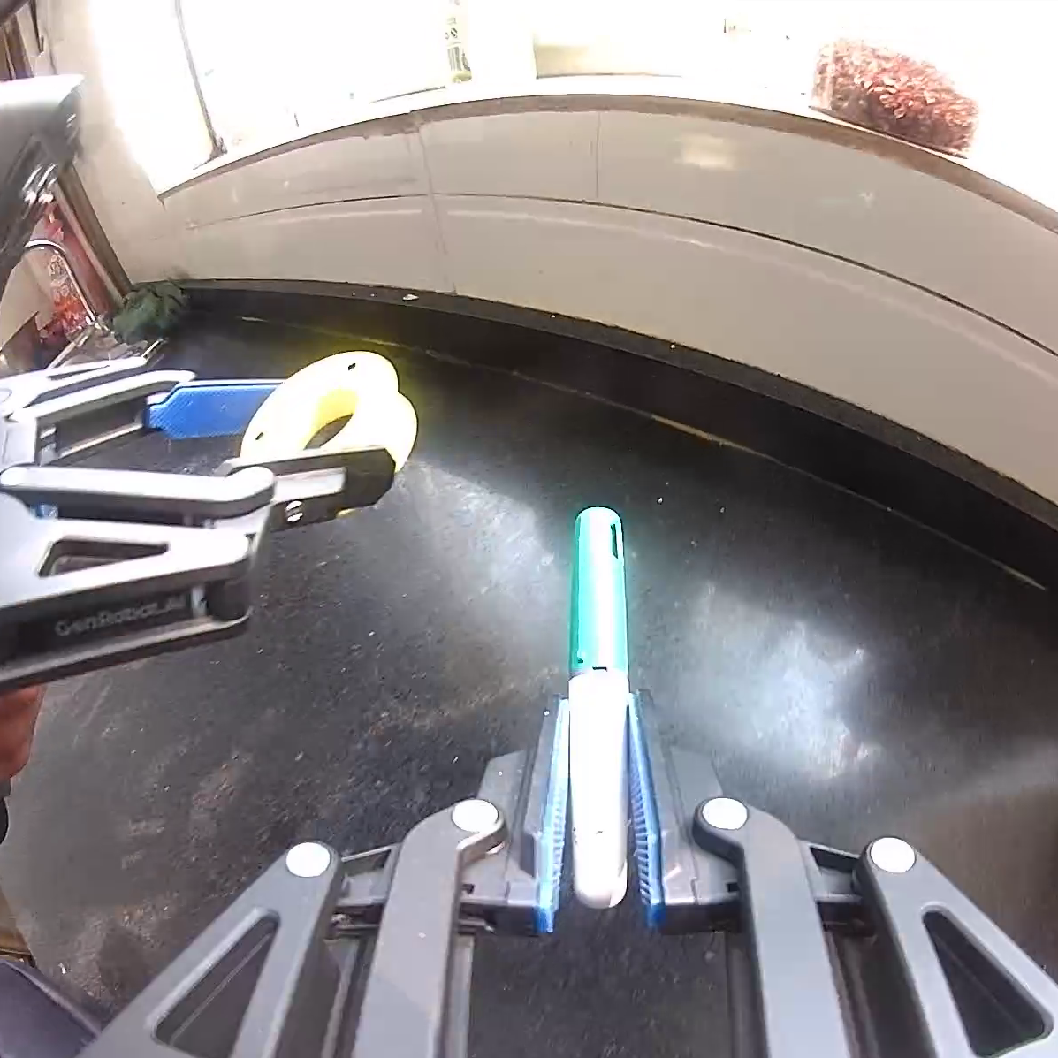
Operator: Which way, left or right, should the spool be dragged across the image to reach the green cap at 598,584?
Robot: right
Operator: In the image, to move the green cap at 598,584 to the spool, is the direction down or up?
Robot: up
